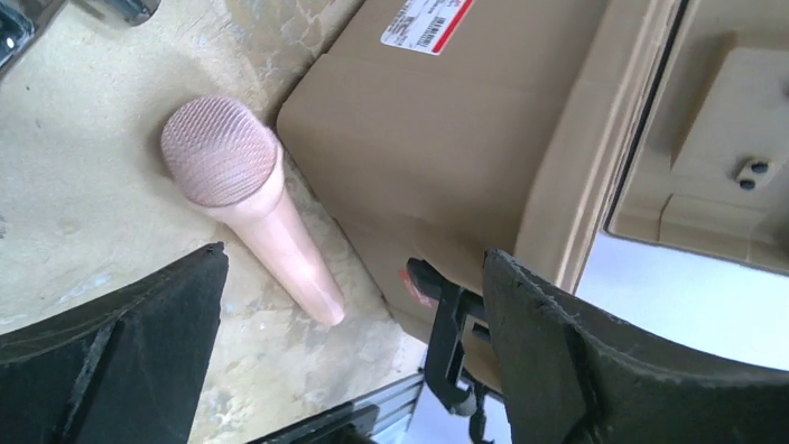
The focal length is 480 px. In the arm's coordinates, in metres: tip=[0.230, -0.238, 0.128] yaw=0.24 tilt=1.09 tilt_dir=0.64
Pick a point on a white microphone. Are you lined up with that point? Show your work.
White microphone: at (223, 151)
Spot straight below the gripper: (112, 169)
Error right in the picture ≈ 0.026 m
Error up in the picture ≈ 0.006 m
Picture right, in the arm's axes = (cos(yaw), sin(yaw)) = (cos(0.24), sin(0.24)) = (0.971, 0.238)
Picture up, in the arm's axes = (-sin(yaw), cos(yaw)) = (-0.238, 0.971)
Move = error right * picture right + error up * picture up = 0.026 * (0.971, 0.238) + 0.006 * (-0.238, 0.971) = (0.024, 0.012) m
New position = tip + move = (0.230, -0.238) + (0.024, 0.012) = (0.254, -0.226) m
Length of the move = sqrt(0.024^2 + 0.012^2) = 0.027 m
Lined up (within 0.02 m)? 0.027 >= 0.02, so no
